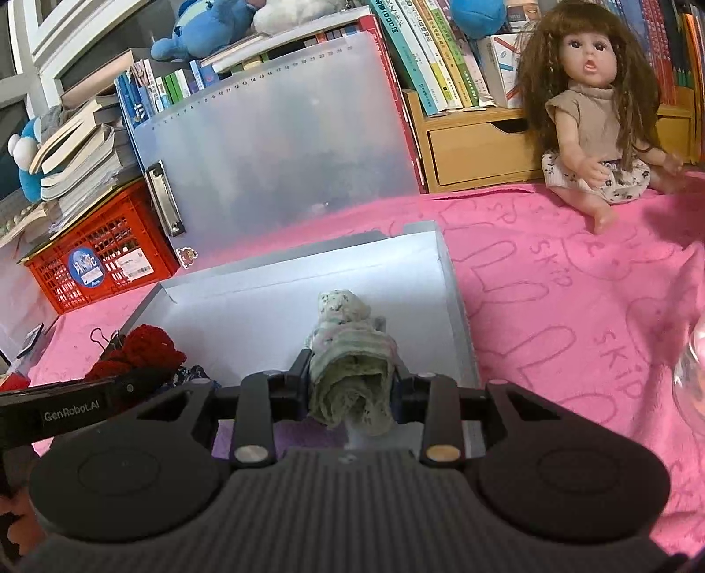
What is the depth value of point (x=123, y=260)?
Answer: Its depth is about 424 mm.
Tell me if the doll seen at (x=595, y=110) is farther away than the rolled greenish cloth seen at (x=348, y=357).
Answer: yes
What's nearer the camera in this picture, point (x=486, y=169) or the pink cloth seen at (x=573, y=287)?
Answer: The pink cloth seen at (x=573, y=287) is nearer.
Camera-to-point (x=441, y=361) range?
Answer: Close to 186 mm.
